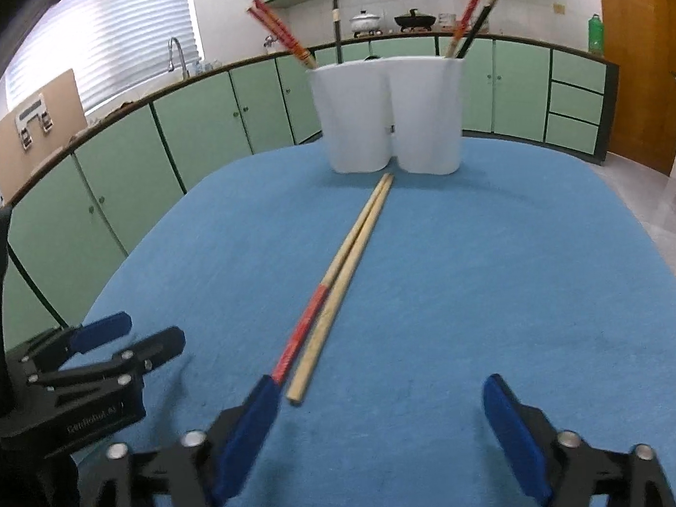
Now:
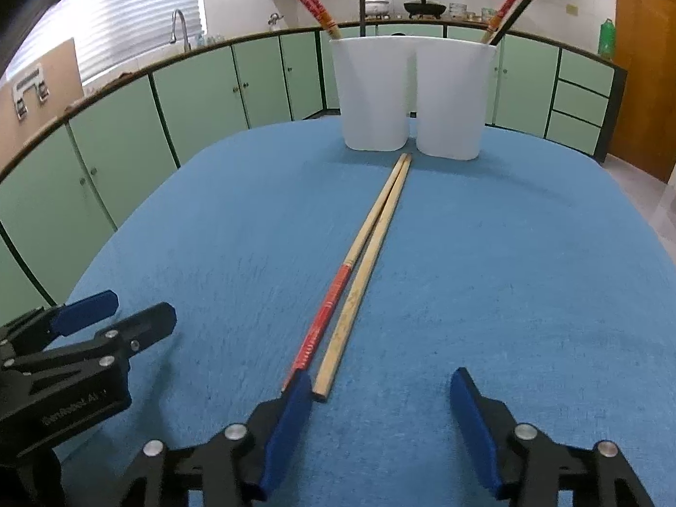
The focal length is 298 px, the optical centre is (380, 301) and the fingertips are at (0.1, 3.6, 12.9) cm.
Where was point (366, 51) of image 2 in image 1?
[341, 78]
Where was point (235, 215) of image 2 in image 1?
[229, 242]
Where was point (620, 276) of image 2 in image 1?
[601, 278]
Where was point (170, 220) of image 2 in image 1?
[173, 248]
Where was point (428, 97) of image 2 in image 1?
[404, 117]
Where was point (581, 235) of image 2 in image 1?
[560, 240]
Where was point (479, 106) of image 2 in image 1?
[453, 120]
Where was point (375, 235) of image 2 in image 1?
[352, 255]
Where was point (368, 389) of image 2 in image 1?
[338, 394]
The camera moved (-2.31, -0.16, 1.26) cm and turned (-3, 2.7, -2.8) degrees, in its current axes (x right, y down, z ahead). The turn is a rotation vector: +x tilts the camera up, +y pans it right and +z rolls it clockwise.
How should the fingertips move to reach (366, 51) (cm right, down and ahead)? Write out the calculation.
In image 1: (341, 78)
Lens distortion: too large to triangulate
Depth: about 18.7 cm
Right of the camera: about -1.2 cm
Down from the camera: about -21.4 cm
Offset = (right, down, depth) - fingertips = (-1.2, -21.4, 18.7) - (0.1, 3.6, 12.9) = (-1.3, -25.0, 5.8) cm
Between the fingers? no
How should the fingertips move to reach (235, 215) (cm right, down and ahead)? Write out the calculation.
In image 1: (229, 242)
Lens distortion: noticeable, but triangulation still works here
Corrected for the turn = (229, 242) rotated by (3, -2.7, 2.8) degrees = (212, 216)
Parallax in x = 212 - 235 = -23 px
Pixels from centre = 212 - 380 = -168 px
Depth = (focal length * move right - pixels from centre * move ahead) / parallax = (298 * (-2.31) - (-168) * 1.26) / (-23) = (-688.38 - (-211.68)) / (-23) = -476.7 / (-23) = 20.7 cm
Right of the camera: about -11.4 cm
Down from the camera: about -6.8 cm
Offset = (right, down, depth) - fingertips = (-11.4, -6.8, 20.7) - (0.1, 3.6, 12.9) = (-11.5, -10.4, 7.8) cm
Between the fingers? no
